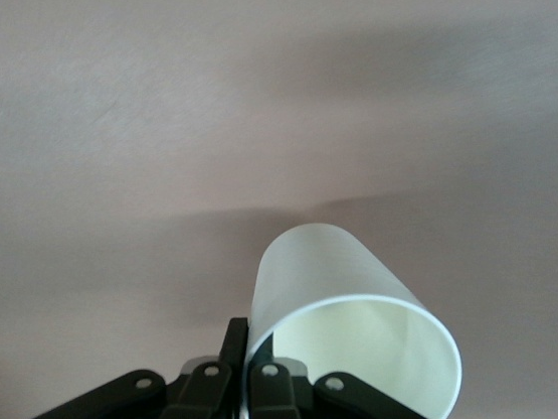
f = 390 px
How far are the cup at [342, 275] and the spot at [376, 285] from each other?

That's roughly 0.012 m.

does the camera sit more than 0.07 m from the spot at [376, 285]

Yes

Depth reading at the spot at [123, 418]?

Depth: 0.101 m.

